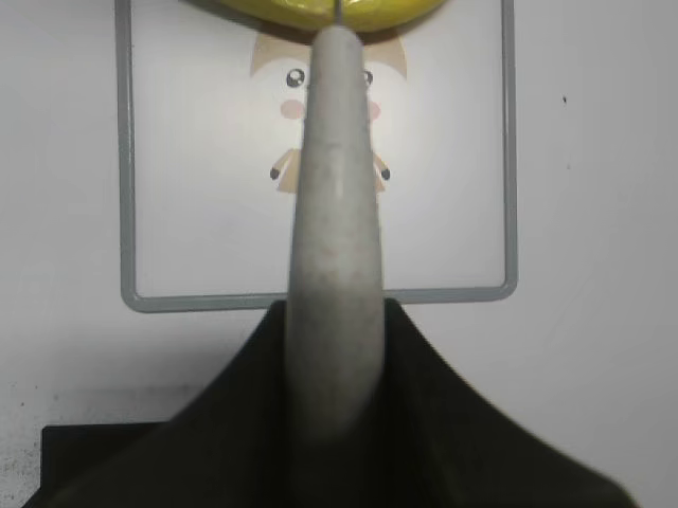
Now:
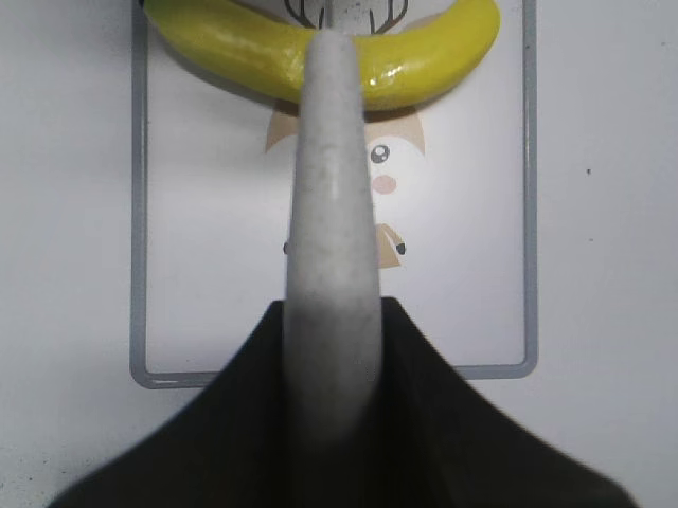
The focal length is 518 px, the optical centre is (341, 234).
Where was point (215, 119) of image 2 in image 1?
[199, 42]
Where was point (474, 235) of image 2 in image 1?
[456, 160]
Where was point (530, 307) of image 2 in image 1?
[509, 230]
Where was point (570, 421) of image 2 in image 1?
[546, 339]
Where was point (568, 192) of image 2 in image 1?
[546, 118]
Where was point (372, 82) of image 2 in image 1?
[355, 0]
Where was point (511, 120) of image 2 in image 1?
[492, 46]
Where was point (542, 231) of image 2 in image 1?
[521, 157]
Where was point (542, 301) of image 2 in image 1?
[521, 224]
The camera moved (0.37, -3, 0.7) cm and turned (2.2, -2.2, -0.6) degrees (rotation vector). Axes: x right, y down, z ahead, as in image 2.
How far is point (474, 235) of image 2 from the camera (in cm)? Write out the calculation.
Match in image 1: (456, 160)
Lens distortion: small
With the camera's turn undone = (456, 160) rotated by (-2.2, 2.2, 0.6) degrees = (477, 181)
Parallax in y = 181 − 235 = -54 px
Pixels from centre = 181 − 234 = -53 px
Depth = (focal length × move down − pixels from centre × move ahead) / parallax = (518 × (-3) − (-53) × 0.7) / (-54) = (-1554 − (-37.1)) / (-54) = -1516.9 / (-54) = 28.1 cm
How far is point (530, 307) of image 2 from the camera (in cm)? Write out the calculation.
Match in image 1: (509, 230)
Lens distortion: small
With the camera's turn undone = (509, 230) rotated by (-2.2, 2.2, 0.6) degrees = (531, 252)
Parallax in y = 252 − 307 = -55 px
Pixels from centre = 252 − 234 = 18 px
Depth = (focal length × move down − pixels from centre × move ahead) / parallax = (518 × (-3) − 18 × 0.7) / (-55) = (-1554 − 12.6) / (-55) = -1566.6 / (-55) = 28.5 cm
